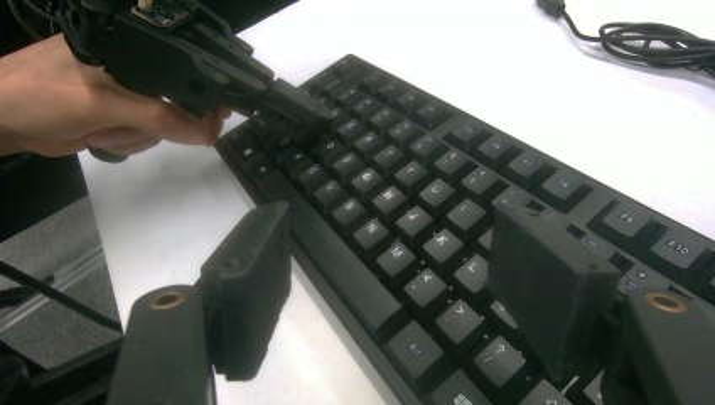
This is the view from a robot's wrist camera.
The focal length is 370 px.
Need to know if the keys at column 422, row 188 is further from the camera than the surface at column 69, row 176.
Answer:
no
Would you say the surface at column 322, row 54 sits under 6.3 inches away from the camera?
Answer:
no
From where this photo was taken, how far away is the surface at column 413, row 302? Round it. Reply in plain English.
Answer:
6 inches, roughly.
